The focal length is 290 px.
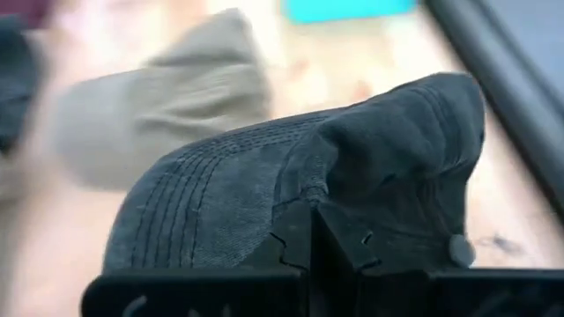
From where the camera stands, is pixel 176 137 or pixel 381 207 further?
pixel 176 137

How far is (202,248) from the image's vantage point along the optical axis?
11.5 centimetres

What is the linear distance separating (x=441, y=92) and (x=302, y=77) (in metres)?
0.215

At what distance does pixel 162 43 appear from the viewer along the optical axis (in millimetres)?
369

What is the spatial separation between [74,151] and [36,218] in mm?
72

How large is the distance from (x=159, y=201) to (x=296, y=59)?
0.273 m

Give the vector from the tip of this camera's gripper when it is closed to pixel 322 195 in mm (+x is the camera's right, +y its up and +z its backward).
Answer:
(4, 6, -1)

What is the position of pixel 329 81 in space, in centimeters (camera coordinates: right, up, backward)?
(5.1, 9.2, -33.2)

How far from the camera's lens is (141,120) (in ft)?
0.814

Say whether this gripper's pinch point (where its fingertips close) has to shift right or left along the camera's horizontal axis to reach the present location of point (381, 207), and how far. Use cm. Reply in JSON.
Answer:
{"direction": "right", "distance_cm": 3.6}

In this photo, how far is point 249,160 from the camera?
0.134 meters

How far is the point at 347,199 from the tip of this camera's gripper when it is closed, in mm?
30

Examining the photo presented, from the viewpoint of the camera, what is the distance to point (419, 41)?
0.361 meters

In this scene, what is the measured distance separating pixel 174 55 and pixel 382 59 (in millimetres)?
236

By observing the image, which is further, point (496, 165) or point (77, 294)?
point (496, 165)

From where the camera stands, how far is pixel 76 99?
0.276 metres

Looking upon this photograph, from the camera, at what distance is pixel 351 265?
63 mm

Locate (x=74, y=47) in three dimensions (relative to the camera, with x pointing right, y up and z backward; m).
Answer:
(-0.272, 0.149, -0.370)

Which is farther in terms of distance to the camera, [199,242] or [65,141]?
[65,141]

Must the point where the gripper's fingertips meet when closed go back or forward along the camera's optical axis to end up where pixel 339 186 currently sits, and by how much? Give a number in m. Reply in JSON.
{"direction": "forward", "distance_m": 0.020}

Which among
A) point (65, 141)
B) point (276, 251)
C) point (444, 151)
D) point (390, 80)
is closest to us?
point (276, 251)

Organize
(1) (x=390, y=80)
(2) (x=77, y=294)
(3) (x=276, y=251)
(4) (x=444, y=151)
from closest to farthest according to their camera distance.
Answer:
1. (3) (x=276, y=251)
2. (4) (x=444, y=151)
3. (2) (x=77, y=294)
4. (1) (x=390, y=80)

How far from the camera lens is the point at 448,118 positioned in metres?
0.138

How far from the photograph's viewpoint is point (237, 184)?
12.8 cm

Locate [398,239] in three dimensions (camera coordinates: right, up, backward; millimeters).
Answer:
(58, -39, -146)

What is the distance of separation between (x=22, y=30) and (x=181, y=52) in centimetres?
22.1

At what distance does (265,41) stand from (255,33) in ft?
0.073
